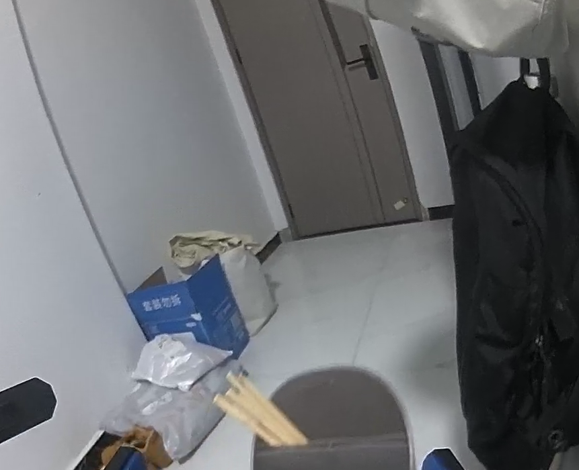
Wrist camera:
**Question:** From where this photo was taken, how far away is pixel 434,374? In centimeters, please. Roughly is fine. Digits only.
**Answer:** 108

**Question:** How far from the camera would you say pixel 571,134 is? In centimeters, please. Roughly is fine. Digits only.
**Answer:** 31

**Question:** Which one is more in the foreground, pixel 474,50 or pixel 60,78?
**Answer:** pixel 474,50

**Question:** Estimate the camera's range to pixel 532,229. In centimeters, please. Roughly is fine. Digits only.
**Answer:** 31

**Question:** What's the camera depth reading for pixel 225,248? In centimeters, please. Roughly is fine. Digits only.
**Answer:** 158

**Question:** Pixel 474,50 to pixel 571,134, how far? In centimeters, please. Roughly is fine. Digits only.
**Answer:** 12

